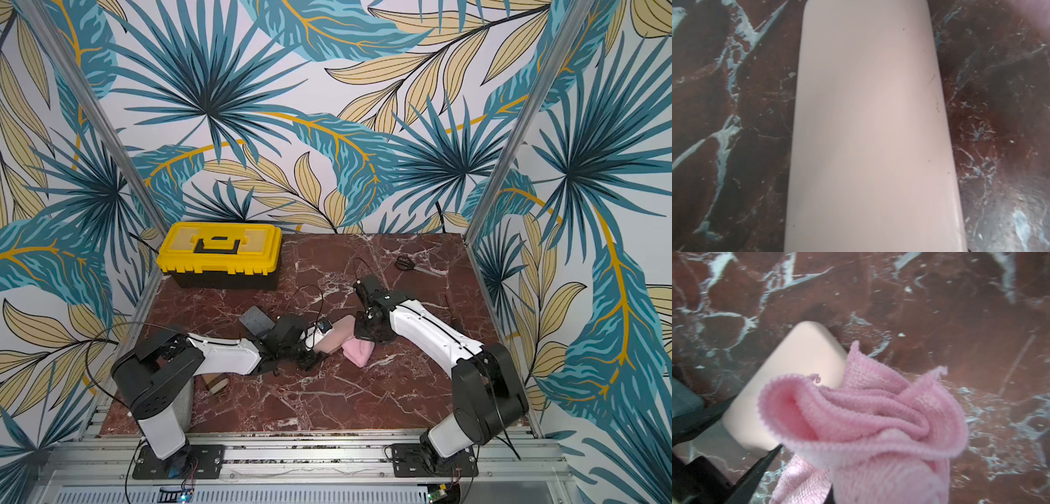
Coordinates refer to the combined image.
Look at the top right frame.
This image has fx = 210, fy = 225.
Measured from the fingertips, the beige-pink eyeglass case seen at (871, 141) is 4.8 cm away.
